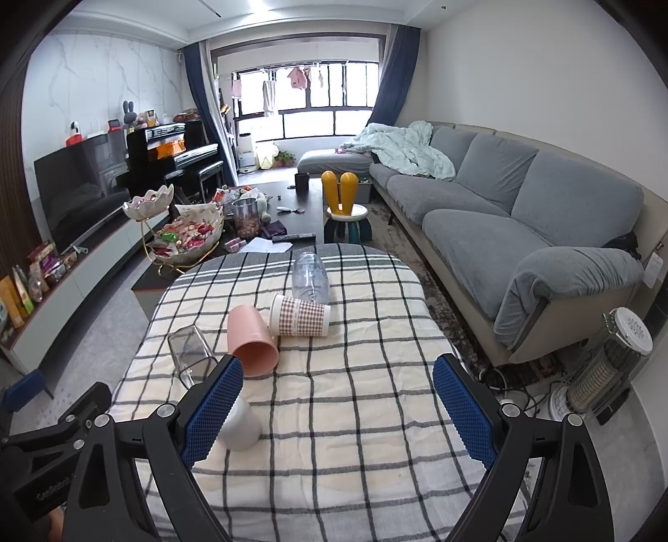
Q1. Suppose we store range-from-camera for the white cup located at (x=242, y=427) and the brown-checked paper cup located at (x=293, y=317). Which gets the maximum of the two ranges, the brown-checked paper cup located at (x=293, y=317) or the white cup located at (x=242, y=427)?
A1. The brown-checked paper cup.

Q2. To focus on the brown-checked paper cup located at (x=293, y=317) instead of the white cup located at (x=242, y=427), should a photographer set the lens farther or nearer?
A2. Farther.

